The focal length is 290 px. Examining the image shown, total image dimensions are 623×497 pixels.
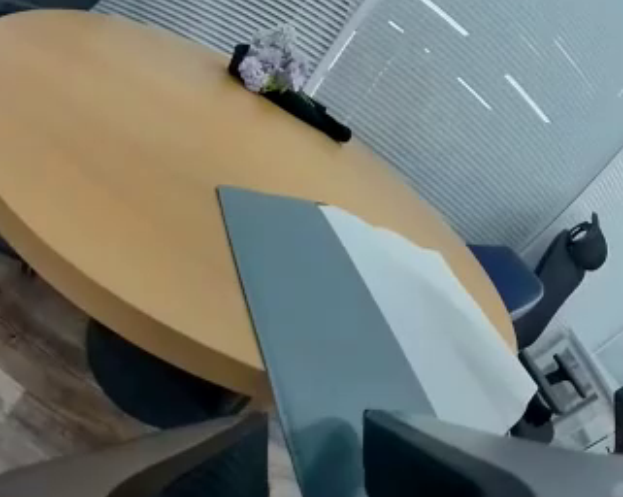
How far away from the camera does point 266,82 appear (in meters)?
0.518

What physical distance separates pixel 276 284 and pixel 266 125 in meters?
0.311

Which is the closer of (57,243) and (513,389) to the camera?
(57,243)

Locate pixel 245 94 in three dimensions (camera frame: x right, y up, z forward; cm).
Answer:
(-11.4, 27.0, 47.6)

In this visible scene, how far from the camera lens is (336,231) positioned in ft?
0.758

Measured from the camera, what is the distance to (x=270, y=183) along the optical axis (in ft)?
0.806

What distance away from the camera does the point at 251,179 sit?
0.228m

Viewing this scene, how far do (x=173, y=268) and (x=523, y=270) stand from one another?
3.366 feet

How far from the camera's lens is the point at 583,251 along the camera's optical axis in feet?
2.986

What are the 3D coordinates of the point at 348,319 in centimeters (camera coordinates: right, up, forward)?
(2.0, -3.9, 15.5)

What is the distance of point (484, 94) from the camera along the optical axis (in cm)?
88.4

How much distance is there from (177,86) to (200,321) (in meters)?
0.321

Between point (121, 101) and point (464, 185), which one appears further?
point (464, 185)

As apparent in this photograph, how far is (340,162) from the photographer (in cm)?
48.1

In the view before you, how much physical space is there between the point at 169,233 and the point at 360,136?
3.297ft

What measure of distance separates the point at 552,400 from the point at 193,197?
41.09 inches

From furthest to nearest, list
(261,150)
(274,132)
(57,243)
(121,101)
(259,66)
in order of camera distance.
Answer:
(259,66) > (274,132) > (261,150) > (121,101) > (57,243)

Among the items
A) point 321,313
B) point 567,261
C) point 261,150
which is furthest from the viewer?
point 567,261

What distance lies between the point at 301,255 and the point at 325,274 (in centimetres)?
1.8

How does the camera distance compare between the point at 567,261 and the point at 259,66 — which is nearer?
the point at 259,66

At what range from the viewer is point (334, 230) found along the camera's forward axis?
0.760 feet

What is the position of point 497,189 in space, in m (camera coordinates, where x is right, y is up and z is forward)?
(0.735, 0.244, 1.037)

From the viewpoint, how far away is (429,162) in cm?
102.9
